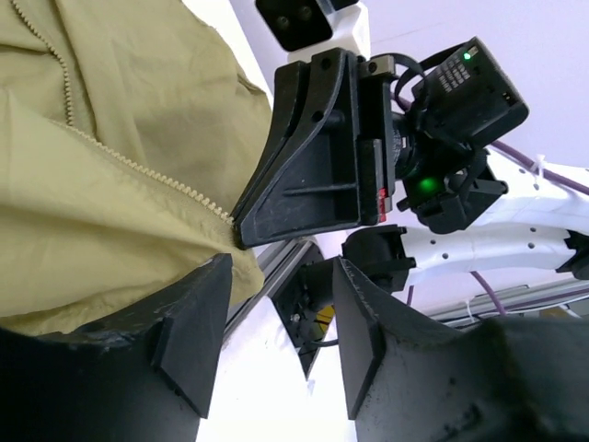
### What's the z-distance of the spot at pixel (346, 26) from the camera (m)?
0.218 m

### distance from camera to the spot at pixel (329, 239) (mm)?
671 mm

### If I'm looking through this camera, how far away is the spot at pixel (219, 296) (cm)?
13.5 cm

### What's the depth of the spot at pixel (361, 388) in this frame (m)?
0.089 m

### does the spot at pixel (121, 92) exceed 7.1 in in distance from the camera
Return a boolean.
True

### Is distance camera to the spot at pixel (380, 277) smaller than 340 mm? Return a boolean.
False

